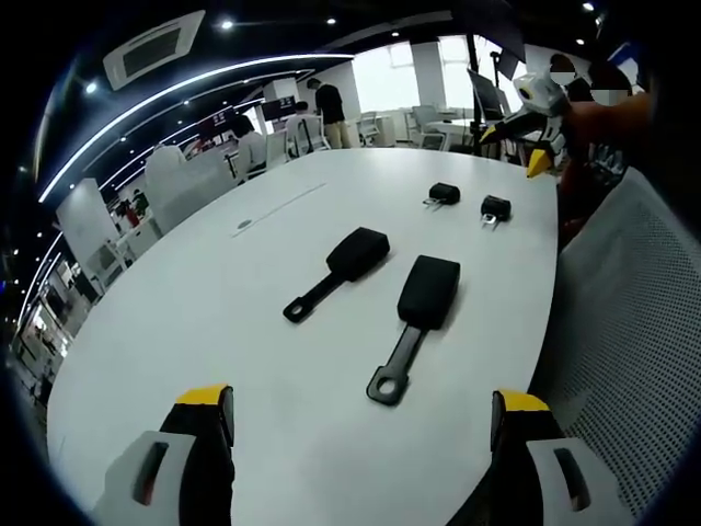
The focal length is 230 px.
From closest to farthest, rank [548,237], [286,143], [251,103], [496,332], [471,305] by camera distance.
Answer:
[496,332]
[471,305]
[548,237]
[286,143]
[251,103]

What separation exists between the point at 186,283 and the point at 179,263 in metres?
0.13

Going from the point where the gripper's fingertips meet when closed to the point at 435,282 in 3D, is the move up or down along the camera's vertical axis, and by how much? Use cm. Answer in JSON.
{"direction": "up", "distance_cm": 5.5}

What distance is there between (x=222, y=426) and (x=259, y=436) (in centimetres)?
13.0

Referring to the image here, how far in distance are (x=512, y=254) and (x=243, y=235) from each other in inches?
19.64

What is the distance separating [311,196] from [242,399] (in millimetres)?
468

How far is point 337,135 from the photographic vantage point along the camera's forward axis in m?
2.82

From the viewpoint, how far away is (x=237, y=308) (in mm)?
285

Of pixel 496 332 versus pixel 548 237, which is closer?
pixel 496 332

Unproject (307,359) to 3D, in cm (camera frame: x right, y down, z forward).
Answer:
(-5.1, 8.0, 21.4)

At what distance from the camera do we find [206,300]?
31.0 centimetres

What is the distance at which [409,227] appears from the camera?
353mm

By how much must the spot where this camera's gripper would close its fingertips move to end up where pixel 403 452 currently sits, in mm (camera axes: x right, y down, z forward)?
(30, 72, 22)

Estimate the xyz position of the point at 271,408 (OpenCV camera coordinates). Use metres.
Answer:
(-0.082, 0.119, 0.179)

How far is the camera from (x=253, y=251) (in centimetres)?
38.7

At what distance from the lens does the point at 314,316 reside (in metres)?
0.25

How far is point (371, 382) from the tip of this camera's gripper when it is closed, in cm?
7.2

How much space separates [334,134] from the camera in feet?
9.20

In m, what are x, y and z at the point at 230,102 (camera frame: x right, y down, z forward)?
(-2.696, -3.680, 3.225)

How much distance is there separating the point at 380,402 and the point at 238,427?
0.14 m

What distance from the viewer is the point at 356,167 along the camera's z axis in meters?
0.66

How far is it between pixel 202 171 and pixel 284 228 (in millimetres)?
832

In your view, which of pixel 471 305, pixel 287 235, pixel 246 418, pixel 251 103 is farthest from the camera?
pixel 251 103

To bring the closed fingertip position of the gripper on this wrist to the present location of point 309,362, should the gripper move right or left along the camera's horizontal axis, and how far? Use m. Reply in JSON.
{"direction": "left", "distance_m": 0.052}

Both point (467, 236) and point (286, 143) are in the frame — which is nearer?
point (467, 236)

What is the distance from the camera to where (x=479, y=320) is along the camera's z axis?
21.0cm

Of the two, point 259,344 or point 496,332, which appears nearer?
point 496,332
